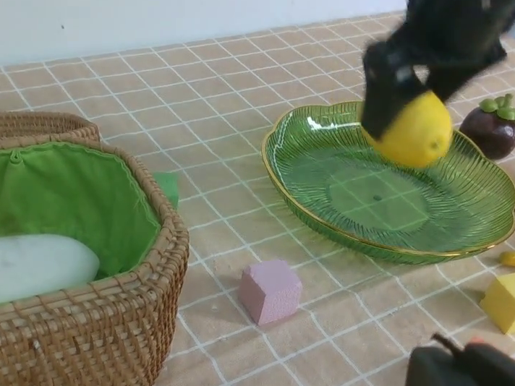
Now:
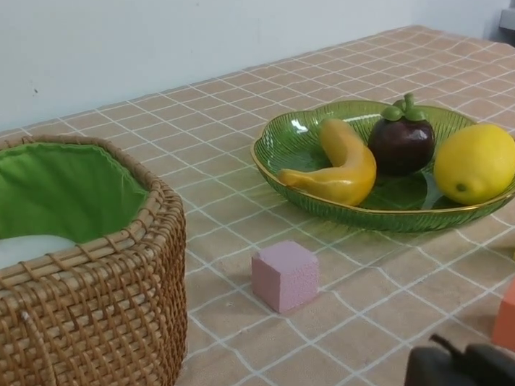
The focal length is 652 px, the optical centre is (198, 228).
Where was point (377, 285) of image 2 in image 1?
[350, 312]
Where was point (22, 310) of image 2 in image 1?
[34, 339]
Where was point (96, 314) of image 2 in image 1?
[97, 342]
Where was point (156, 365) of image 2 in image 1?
[141, 377]
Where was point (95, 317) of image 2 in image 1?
[95, 344]
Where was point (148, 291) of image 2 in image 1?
[146, 325]
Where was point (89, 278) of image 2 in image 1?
[96, 315]
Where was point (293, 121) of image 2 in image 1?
[308, 118]
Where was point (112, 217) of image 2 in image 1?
[122, 226]
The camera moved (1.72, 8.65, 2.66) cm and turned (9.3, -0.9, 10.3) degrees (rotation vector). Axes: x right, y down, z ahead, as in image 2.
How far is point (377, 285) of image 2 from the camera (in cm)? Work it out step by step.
In image 1: (350, 312)
Lens distortion: small
With the camera's turn undone = (350, 312) rotated by (-9.3, 0.9, -10.3) degrees = (389, 392)
Parallax in y = 392 - 285 = 107 px
Pixels from centre = 392 - 228 = 164 px
Depth = (focal length · move down - pixels from centre · move ahead) / parallax = (652 · 8.65 - 164 · 2.66) / 107 = (5639.8 - 436.24) / 107 = 5203.56 / 107 = 48.6 cm
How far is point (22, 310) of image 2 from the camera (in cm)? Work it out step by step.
In image 1: (34, 339)
Lens distortion: small
With the camera's turn undone = (34, 339) rotated by (-9.3, 0.9, -10.3) degrees = (71, 479)
Parallax in y = 479 - 310 = 169 px
Pixels from centre = 479 - 228 = 251 px
Depth = (focal length · move down - pixels from centre · move ahead) / parallax = (652 · 8.65 - 251 · 2.66) / 169 = (5639.8 - 667.66) / 169 = 4972.14 / 169 = 29.4 cm
